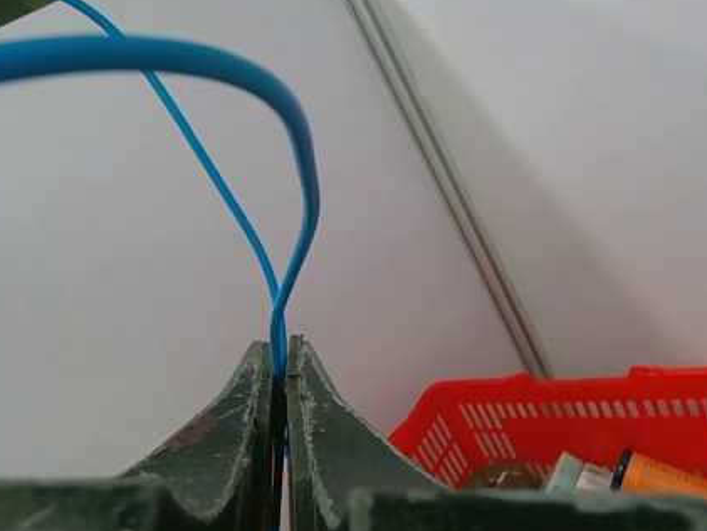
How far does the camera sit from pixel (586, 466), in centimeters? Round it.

86 centimeters.

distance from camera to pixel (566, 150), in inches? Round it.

31 inches.

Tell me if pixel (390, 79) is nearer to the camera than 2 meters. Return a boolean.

True

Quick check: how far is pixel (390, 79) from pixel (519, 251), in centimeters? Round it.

31 centimeters.

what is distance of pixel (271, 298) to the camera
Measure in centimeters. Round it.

87 centimeters.

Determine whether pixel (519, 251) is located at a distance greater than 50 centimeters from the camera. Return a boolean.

True

